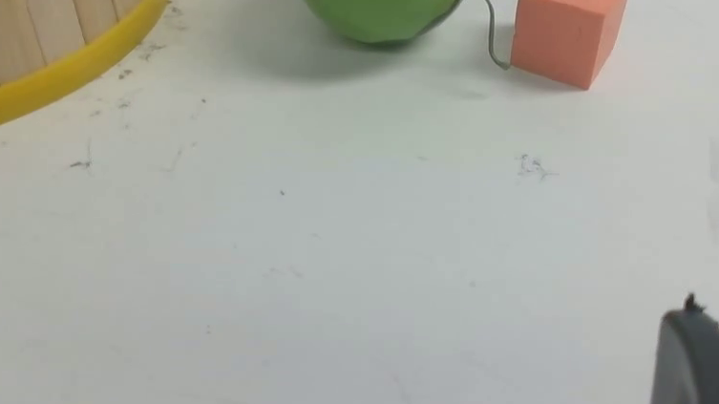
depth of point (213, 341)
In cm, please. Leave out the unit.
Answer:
25.5
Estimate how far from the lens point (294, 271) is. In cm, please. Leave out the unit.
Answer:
27.4
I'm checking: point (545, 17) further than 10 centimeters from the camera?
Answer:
yes
